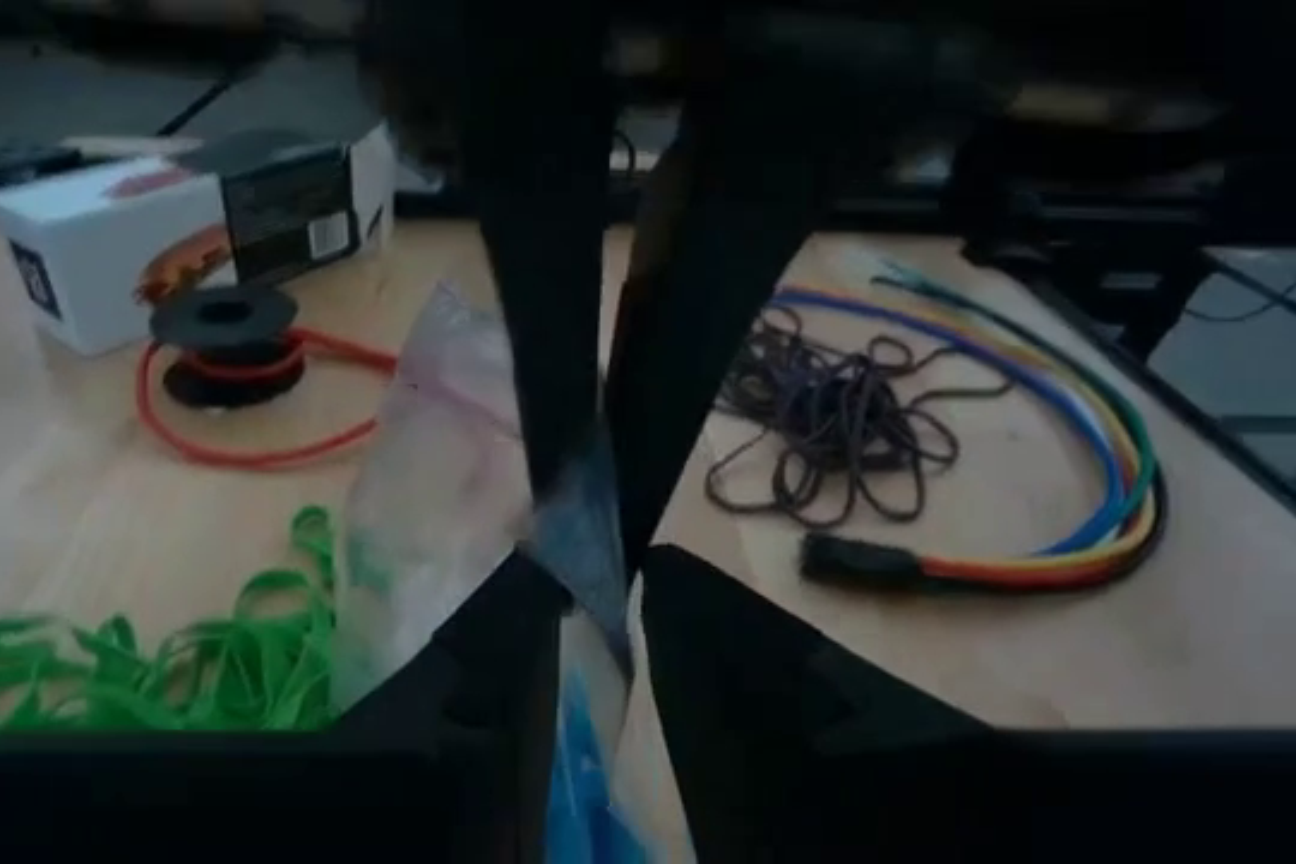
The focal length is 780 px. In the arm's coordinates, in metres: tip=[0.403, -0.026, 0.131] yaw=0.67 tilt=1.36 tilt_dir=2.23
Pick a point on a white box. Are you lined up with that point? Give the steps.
White box: pixel (198, 229)
Spot straight below the gripper: (609, 574)
Gap right in the image ≈ -0.190 m
Gap up in the image ≈ 0.327 m
Image right, in the arm's axes = (cos(yaw), sin(yaw)) = (cos(0.67), sin(0.67)) = (0.784, 0.621)
Image up, in the arm's axes = (-sin(yaw), cos(yaw)) = (-0.621, 0.784)
Move = gap right × image right + gap up × image up = -0.190 × (0.784, 0.621) + 0.327 × (-0.621, 0.784) = (-0.352, 0.138) m
Target = tip + move = (0.403, -0.026) + (-0.352, 0.138) = (0.051, 0.112) m
Distance to move = √((-0.352)² + 0.138²) = 0.378 m
Lined up (within 0.02 m)? 0.378 ≥ 0.02, so no
